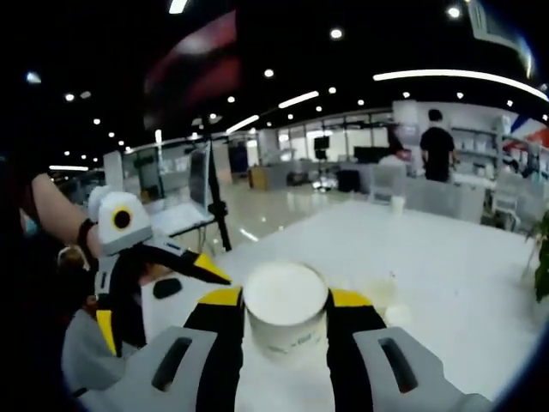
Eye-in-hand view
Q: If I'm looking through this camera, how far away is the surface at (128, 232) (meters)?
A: 0.156m from the camera.
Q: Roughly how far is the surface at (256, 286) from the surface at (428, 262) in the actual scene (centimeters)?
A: Around 56.7cm.
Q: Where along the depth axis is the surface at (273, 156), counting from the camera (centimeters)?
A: Its depth is about 522.0cm.
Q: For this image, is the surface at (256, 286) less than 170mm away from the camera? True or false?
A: true
